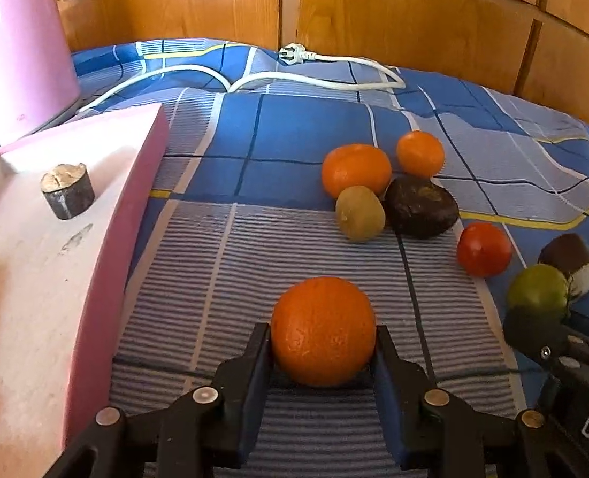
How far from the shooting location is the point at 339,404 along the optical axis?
10.9cm

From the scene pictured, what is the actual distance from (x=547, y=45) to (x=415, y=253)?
0.520 metres

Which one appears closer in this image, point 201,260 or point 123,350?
point 123,350

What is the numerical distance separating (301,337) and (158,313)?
0.072m

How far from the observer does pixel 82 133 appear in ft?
0.726

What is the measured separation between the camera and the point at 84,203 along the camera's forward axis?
178 millimetres

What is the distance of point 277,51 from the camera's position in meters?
0.422

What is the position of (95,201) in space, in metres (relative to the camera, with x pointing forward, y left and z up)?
(0.186, 0.131, 0.025)

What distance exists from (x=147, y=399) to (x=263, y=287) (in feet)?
0.237

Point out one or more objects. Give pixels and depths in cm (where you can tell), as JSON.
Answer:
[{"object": "kiwi", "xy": [360, 213], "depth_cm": 16.2}, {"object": "red tomato", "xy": [484, 249], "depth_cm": 14.7}, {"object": "dark brown round fruit", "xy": [421, 208], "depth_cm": 16.9}, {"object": "small brown stub", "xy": [67, 191], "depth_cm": 16.2}, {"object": "pink-edged tray", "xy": [130, 217], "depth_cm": 15.3}, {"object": "pink kettle", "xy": [20, 41]}]

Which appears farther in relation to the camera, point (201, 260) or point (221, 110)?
point (221, 110)

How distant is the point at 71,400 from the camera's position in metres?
0.074

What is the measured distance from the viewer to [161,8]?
0.361 m

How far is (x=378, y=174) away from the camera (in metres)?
0.180

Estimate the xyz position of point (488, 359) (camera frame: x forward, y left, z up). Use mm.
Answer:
(121, -86, -53)

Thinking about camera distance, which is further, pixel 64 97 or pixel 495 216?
pixel 64 97

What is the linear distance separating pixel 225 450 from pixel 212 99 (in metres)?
0.274

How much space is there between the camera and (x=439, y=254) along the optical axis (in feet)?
0.556
